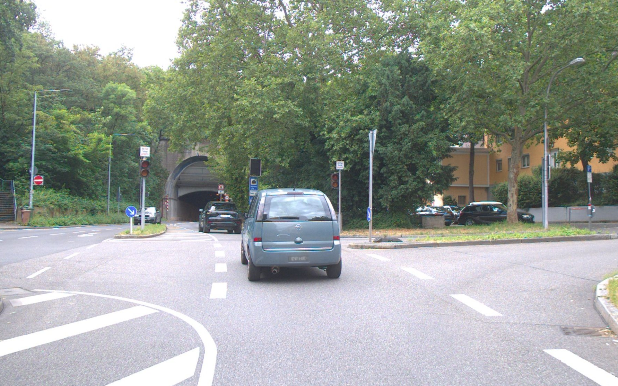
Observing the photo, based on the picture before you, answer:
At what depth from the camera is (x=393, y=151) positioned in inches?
1070

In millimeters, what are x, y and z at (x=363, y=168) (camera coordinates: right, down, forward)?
(2853, -1222, 29580)

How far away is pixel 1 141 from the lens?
44163mm

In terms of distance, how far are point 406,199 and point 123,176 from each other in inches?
1736

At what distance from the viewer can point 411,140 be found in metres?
27.0

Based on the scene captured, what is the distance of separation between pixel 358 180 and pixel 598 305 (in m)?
22.3

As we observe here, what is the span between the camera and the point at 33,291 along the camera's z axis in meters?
9.02

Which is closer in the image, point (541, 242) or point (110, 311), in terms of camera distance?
point (110, 311)

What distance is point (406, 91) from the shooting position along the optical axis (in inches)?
1141

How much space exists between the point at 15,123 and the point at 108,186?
48.8 feet

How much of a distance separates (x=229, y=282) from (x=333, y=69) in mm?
22053

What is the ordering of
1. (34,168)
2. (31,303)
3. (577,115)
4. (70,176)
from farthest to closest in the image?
(70,176) > (34,168) > (577,115) > (31,303)

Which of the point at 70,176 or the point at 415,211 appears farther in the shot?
the point at 70,176

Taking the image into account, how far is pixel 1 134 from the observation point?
1739 inches

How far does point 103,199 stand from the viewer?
58194 mm

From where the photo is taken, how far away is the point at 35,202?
37.3 metres

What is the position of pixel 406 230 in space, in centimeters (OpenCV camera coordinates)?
(504, 183, 2892)

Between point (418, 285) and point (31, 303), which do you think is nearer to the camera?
point (31, 303)

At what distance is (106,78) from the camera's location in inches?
2473

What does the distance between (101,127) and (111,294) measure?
48964mm

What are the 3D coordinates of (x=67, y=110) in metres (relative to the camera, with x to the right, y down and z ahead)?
(-21.20, -6.86, 49.03)

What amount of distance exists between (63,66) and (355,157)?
39315 millimetres

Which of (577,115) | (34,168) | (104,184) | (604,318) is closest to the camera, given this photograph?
(604,318)
